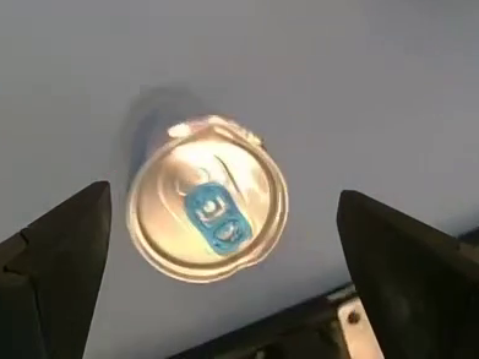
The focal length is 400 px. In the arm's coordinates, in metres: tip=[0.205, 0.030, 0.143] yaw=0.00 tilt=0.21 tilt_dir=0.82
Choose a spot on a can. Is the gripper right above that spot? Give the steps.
Can: pixel (206, 213)
Going straight down, the gripper lands at: (223, 194)
Error right in the image ≈ -0.005 m
Error up in the image ≈ -0.006 m
Image right, in the arm's axes = (cos(yaw), sin(yaw)) = (cos(0.00), sin(0.00)) = (1.000, 0.000)
Image up, in the arm's axes = (-sin(yaw), cos(yaw)) = (0.000, 1.000)
Move = error right × image right + error up × image up = -0.005 × (1.000, 0.000) + (-0.006) × (0.000, 1.000) = (-0.005, -0.006) m
New position = tip + move = (0.205, 0.030) + (-0.005, -0.006) = (0.200, 0.024) m
Distance to move = √((-0.005)² + (-0.006)²) = 0.008 m
Lined up (within 0.02 m)? 0.008 < 0.02, so yes
